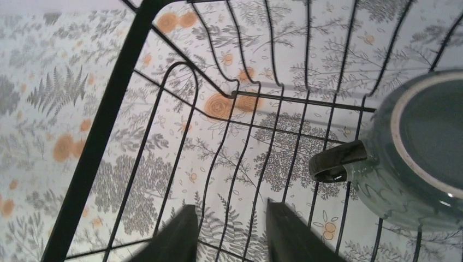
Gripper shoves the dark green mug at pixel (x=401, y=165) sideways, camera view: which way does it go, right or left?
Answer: Right
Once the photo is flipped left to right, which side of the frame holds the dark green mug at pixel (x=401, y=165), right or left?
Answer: Left
